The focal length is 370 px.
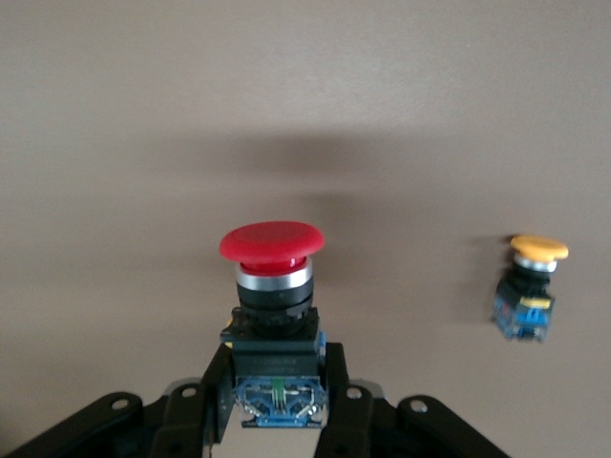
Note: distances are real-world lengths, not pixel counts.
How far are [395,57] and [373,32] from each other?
23 millimetres

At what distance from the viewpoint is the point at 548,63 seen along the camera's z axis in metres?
0.263

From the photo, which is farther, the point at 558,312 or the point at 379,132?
the point at 558,312

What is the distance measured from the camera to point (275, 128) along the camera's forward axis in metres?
0.284

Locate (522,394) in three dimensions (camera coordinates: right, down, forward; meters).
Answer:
(0.204, 0.156, 0.347)

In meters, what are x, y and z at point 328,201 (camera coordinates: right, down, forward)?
(0.017, -0.023, 0.299)

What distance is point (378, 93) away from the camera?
274 millimetres

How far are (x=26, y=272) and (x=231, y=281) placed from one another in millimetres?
187

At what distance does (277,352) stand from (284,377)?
11 millimetres

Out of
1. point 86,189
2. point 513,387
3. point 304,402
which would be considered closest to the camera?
point 304,402

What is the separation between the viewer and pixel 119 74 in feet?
0.907

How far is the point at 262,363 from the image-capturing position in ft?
0.457

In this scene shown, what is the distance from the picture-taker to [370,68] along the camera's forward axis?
26.9 cm

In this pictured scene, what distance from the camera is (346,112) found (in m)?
0.279

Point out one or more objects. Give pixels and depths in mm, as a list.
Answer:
- orange-capped button (530, 287): 285 mm

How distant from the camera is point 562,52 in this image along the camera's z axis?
26.1cm

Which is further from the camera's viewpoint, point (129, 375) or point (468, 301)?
point (129, 375)

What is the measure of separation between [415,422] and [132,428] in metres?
0.080
